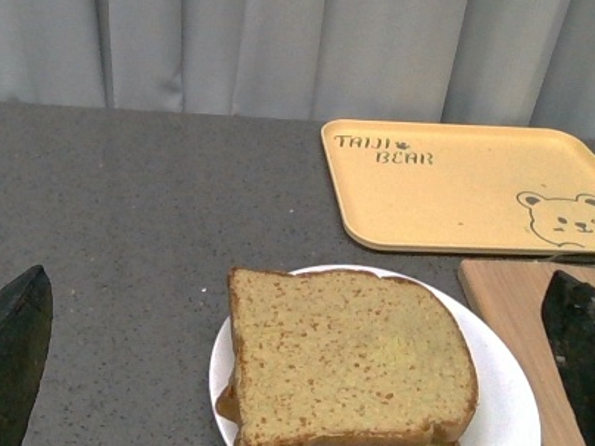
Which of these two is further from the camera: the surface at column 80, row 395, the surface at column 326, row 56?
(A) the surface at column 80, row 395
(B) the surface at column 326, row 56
(B) the surface at column 326, row 56
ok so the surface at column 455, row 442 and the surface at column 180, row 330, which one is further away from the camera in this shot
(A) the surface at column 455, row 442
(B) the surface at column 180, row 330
(B) the surface at column 180, row 330
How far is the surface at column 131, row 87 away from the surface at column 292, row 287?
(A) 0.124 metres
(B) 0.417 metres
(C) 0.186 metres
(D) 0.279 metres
(B) 0.417 metres
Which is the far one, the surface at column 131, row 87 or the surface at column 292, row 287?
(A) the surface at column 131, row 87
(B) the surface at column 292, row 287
(A) the surface at column 131, row 87
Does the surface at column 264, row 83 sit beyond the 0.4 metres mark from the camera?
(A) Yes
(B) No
(A) Yes
